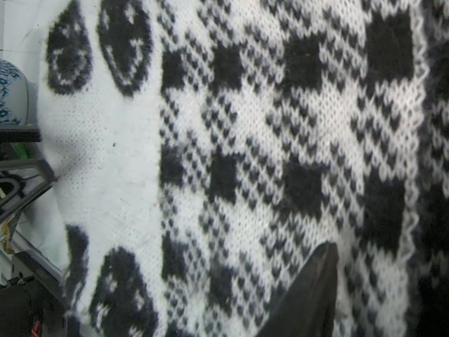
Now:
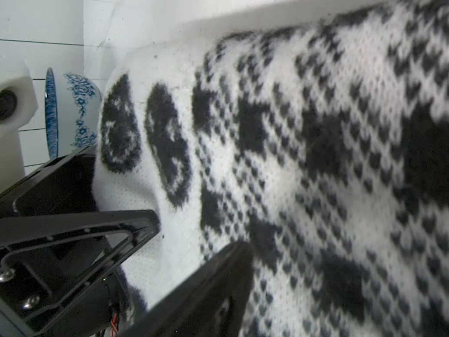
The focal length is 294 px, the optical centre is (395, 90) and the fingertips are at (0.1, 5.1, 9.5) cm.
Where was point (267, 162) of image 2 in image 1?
out of view
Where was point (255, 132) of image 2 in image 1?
out of view
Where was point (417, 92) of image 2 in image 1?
out of view
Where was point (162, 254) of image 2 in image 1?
[113, 160]
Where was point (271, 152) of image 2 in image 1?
out of view
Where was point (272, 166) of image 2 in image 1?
out of view
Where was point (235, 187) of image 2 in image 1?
[200, 30]
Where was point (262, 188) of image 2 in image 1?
[228, 12]
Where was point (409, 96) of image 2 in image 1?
out of view
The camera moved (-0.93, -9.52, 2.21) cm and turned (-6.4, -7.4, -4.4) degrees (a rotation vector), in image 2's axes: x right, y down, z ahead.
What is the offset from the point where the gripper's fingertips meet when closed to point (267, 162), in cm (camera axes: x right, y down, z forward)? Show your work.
Match in image 1: out of view, so can't triangulate
Depth by eye: about 11.5 cm
Right of the camera: about -5.0 cm
Down from the camera: about 2.6 cm
From the fingertips = (right, down, depth) - fingertips = (-5.0, 2.6, 11.5) - (0.1, 5.1, 9.5) = (-5.1, -2.5, 2.0) cm
Between the fingers? no
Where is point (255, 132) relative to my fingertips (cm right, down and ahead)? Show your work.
Match in image 1: out of view, so can't triangulate
Depth by eye: about 11.8 cm
Right of the camera = (x - centre x) * depth / focal length = (255 - 395) * 11.8 / 294 = -5.6 cm
Down from the camera = (y - centre y) * depth / focal length = (132 - 90) * 11.8 / 294 = 1.7 cm
From the fingertips = (right, down, depth) - fingertips = (-5.6, 1.7, 11.8) - (0.1, 5.1, 9.5) = (-5.7, -3.4, 2.3) cm
Between the fingers? no
